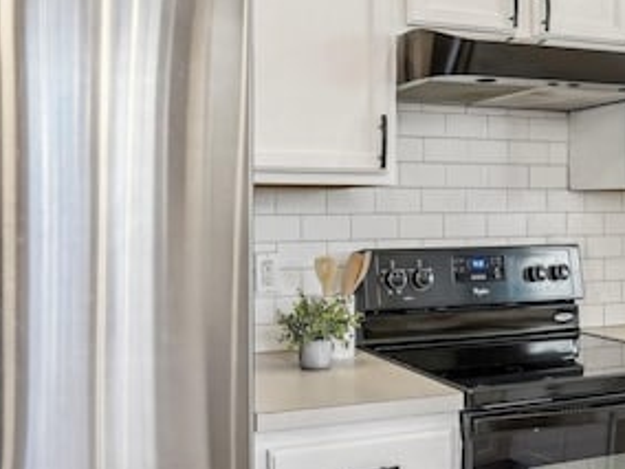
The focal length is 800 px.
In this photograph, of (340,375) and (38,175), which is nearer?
(38,175)

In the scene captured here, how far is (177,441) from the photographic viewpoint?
1.36m

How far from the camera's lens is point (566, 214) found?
108 inches

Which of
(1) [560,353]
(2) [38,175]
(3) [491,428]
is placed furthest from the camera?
(1) [560,353]

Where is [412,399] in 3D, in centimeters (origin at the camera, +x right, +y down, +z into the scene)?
(22, 37, 179)

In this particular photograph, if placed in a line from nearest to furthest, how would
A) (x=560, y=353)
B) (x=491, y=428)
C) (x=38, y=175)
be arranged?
(x=38, y=175) < (x=491, y=428) < (x=560, y=353)

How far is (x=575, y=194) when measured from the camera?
2.75 meters

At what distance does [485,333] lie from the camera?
2469 mm

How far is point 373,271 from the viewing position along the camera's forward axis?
2371mm

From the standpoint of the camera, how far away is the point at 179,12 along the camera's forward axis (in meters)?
1.35

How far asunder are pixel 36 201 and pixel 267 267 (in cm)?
113

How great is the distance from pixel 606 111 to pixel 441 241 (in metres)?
0.68

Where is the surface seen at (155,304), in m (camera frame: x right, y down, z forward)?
(-0.26, 0.12, 1.33)

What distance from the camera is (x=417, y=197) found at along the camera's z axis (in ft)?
8.26

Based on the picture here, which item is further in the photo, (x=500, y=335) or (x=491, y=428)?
(x=500, y=335)

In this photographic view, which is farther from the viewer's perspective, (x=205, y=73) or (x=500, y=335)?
(x=500, y=335)

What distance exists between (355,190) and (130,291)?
4.02ft

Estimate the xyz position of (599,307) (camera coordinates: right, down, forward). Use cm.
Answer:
(100, 25, 277)

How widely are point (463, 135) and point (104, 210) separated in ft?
5.10

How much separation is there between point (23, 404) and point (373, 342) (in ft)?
4.17

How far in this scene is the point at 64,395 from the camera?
128 centimetres

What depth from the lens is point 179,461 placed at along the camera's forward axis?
4.49 ft

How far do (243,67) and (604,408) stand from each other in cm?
122
